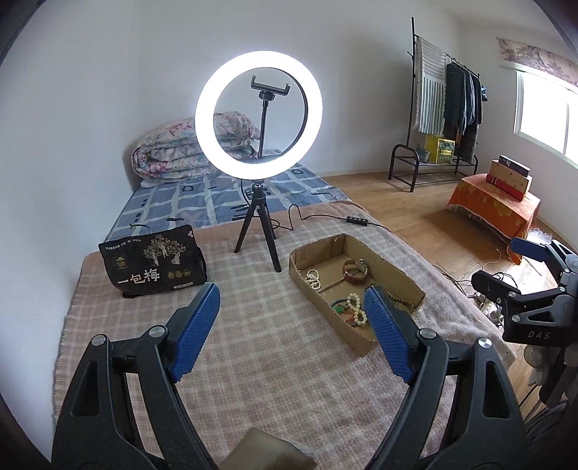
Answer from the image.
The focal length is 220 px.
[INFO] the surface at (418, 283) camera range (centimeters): 46.0
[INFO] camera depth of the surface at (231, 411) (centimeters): 24.2
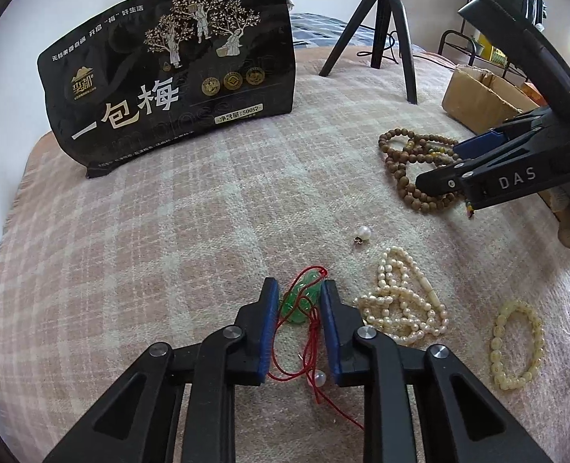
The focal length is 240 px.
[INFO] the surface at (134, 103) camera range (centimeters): 16.0
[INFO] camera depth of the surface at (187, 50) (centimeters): 14.7
